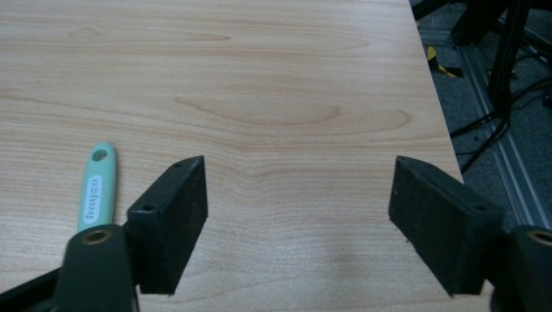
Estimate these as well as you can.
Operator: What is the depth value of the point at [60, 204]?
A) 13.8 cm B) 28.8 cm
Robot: A
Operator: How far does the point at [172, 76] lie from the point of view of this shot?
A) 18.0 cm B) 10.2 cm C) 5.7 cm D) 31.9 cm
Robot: A
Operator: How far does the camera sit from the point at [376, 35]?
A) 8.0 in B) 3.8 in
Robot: A
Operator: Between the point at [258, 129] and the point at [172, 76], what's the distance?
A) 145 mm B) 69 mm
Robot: B
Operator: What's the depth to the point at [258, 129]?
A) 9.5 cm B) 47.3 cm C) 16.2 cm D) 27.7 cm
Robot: C
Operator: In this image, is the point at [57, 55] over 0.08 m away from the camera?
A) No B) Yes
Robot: B
